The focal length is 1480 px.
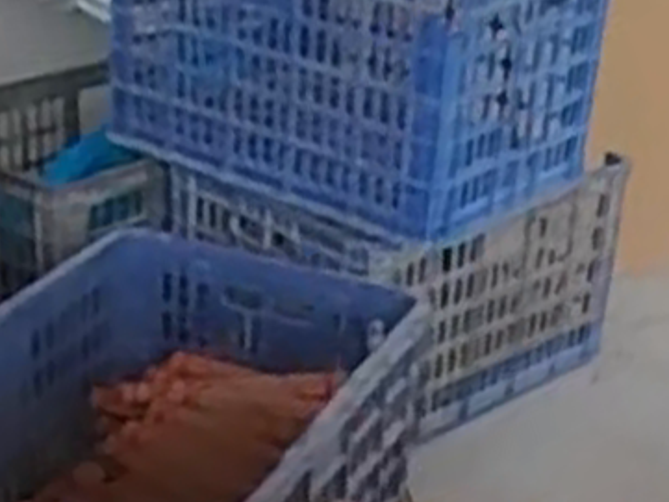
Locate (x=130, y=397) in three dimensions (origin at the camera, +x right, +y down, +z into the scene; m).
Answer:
(-0.185, 0.134, 1.356)

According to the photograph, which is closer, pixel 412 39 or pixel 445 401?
pixel 412 39

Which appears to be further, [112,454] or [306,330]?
[306,330]

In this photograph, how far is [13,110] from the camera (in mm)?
1866

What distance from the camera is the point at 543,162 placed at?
62.22 inches

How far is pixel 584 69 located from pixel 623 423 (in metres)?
0.452

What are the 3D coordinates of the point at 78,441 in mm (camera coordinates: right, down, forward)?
(-230, 172, 1342)

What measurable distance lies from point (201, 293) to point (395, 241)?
7.93 inches

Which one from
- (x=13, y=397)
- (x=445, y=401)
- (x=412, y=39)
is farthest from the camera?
(x=445, y=401)

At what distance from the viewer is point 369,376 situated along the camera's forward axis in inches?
48.25

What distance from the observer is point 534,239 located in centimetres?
167.1

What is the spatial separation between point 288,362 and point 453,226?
20.9 cm

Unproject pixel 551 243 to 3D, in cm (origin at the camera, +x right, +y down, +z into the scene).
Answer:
(24.9, -0.8, 168.6)

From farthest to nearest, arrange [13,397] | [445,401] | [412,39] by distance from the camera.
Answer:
[445,401]
[412,39]
[13,397]

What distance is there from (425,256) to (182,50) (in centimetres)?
35.6

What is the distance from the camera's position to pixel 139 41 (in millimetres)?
1658

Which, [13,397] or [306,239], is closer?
[13,397]

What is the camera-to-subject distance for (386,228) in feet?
4.724

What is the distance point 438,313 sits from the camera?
1.567 meters

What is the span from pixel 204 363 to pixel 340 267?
0.547 feet

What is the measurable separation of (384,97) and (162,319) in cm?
31.3

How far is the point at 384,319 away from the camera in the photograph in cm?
138.6

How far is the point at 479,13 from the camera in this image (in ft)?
4.676
